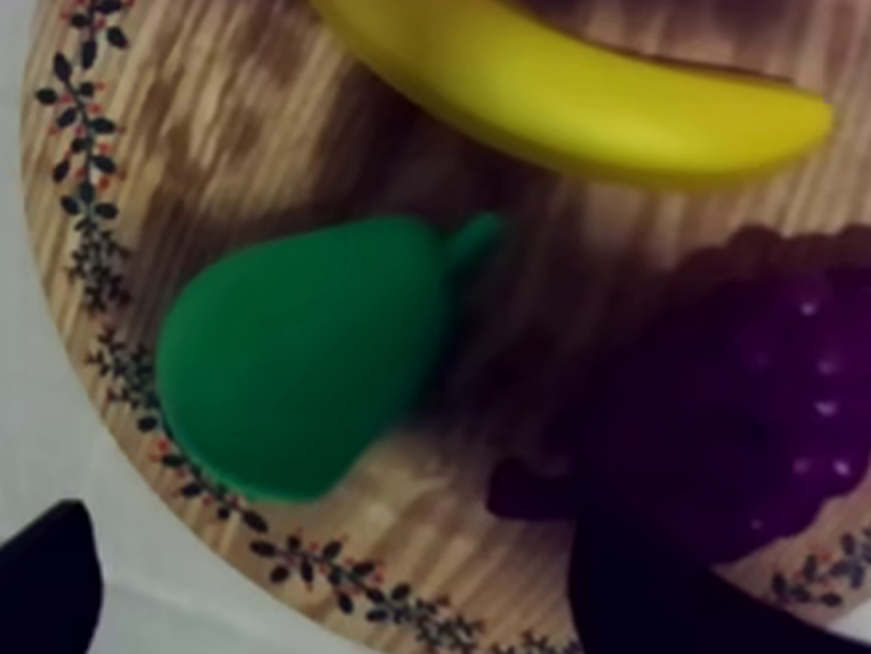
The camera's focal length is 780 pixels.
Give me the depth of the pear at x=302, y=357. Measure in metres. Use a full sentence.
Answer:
From where the picture was taken, the pear at x=302, y=357 is about 0.170 metres away.
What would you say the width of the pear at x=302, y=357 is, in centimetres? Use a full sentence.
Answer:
The pear at x=302, y=357 is approximately 5.2 centimetres in width.
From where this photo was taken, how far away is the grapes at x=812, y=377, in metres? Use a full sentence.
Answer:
The distance between the lens and the grapes at x=812, y=377 is 0.144 metres.
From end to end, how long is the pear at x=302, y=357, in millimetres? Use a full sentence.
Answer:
Based on the photo, the length of the pear at x=302, y=357 is estimated at 78 millimetres.
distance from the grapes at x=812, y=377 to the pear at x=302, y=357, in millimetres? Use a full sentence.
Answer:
The estimated distance from the pear at x=302, y=357 to the grapes at x=812, y=377 is 111 millimetres.
